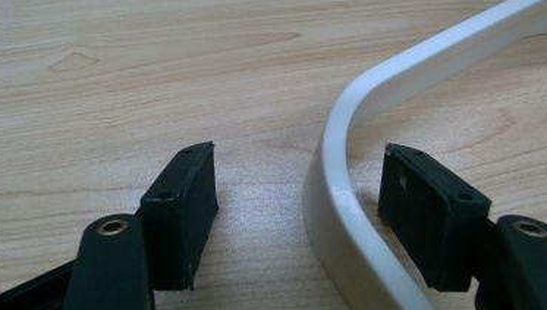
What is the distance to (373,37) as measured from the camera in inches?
5.91

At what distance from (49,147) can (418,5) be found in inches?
7.13

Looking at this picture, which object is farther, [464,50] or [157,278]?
[464,50]

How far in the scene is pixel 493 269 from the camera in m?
0.062

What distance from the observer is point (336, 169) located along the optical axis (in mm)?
72

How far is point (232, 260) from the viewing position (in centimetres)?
9.9

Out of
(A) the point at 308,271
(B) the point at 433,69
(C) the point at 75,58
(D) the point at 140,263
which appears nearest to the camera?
(D) the point at 140,263

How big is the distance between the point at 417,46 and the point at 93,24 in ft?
0.478

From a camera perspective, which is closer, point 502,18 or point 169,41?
point 502,18

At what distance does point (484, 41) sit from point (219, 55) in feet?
0.361

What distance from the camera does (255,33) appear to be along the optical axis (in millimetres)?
150

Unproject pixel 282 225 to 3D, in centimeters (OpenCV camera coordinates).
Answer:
(0.3, 2.3, 10.5)

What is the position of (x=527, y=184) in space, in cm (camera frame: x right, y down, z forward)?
(9.0, 1.0, 11.4)

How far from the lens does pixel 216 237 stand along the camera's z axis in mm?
103

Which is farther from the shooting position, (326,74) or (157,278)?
(326,74)

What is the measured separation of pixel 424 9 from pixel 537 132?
79 mm

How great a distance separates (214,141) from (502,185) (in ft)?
0.342

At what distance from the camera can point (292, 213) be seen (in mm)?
107

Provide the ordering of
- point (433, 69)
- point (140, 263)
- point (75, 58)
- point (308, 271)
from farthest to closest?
point (75, 58) > point (433, 69) > point (308, 271) > point (140, 263)

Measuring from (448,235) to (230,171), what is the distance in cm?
7.1

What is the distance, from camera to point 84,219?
104 mm

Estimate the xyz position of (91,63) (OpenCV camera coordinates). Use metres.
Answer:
(-0.081, -0.040, 0.139)

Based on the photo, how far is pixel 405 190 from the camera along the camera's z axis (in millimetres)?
81
